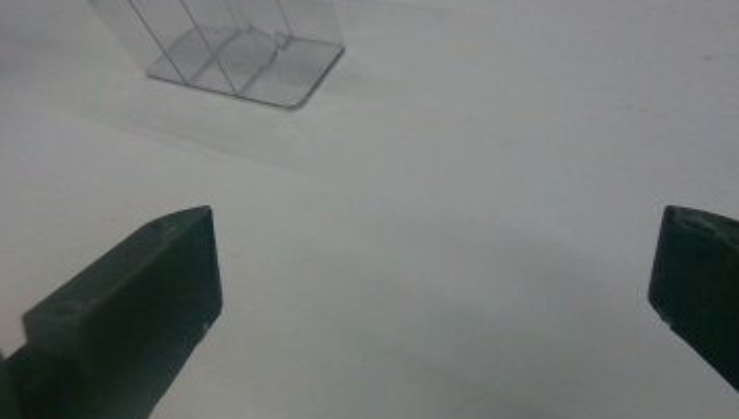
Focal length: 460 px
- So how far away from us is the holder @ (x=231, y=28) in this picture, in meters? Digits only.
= 0.231
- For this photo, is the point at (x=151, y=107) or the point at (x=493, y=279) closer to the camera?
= point at (x=493, y=279)
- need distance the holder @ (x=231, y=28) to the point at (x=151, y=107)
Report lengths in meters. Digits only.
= 0.085
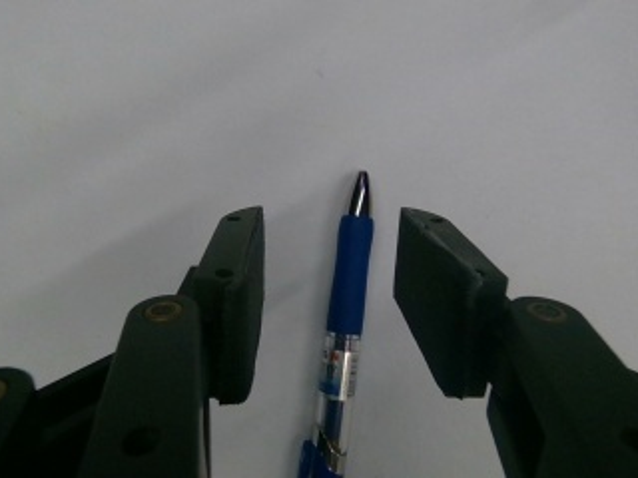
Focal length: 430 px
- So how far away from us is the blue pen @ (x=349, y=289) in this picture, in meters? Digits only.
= 0.143
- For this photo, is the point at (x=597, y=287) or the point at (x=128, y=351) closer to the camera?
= point at (x=128, y=351)
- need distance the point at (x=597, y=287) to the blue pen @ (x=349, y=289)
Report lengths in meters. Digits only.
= 0.094
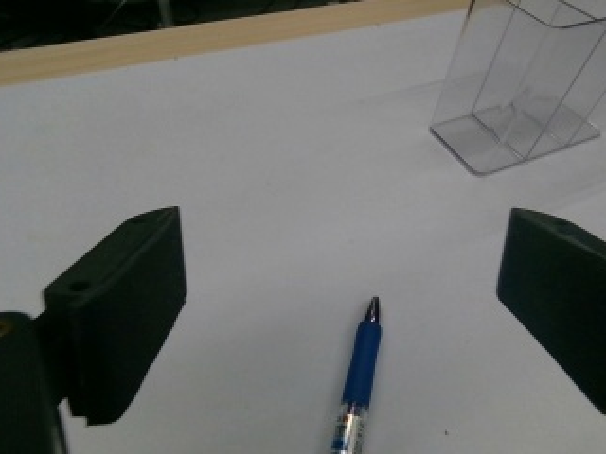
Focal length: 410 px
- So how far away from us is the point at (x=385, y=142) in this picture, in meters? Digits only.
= 0.293
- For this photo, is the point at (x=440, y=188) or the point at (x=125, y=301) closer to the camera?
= point at (x=125, y=301)
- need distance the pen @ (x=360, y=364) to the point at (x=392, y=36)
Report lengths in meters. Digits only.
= 0.329
